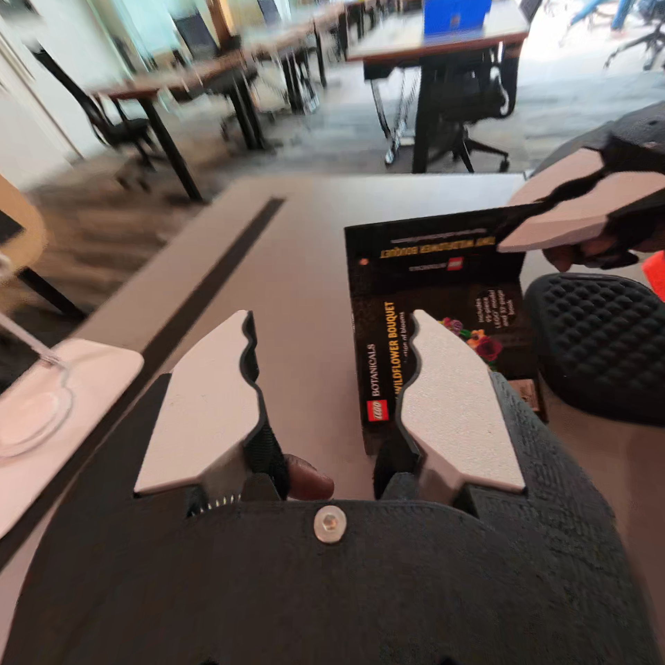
### The black Lego box located at column 435, row 306 is how far from the camera? (Unit: cm) Answer in a sentence.
The black Lego box located at column 435, row 306 appears at a camera distance of 21.7 cm.

### How much further away from here is the grey table located at column 306, row 273 than the point at column 105, row 426? (Unit: cm) Answer in a sentence.
The front-to-back separation from the point at column 105, row 426 back to the grey table located at column 306, row 273 is 12.1 cm.

### How far away does the point at column 3, row 88 sit from the point where this was shot? (Unit: cm) Answer in a sentence.
The camera is separated from the point at column 3, row 88 by 301.0 cm.

### Find the distance between the point at column 30, row 297 and the camera. (Unit: cm) Answer in a sentence.
Judging by eye, the point at column 30, row 297 is 183.2 cm from the camera.

